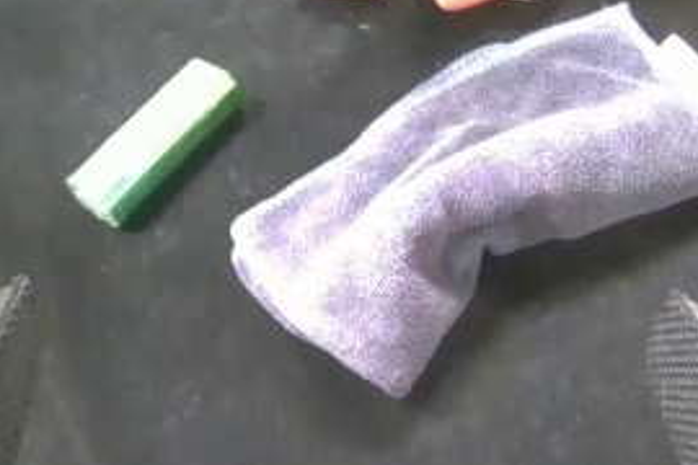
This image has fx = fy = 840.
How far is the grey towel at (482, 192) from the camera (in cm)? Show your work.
Real span ≈ 16.3 cm
Edges: (284, 322), (672, 69)
Apparent span = sqrt((672 - 284)^2 + (322 - 69)^2) = 463 px
Depth = focal length * real span / apparent span = 840 * 16.3 / 463 = 29.6 cm
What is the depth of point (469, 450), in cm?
27.6
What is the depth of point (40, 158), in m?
0.389
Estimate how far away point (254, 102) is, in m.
0.374
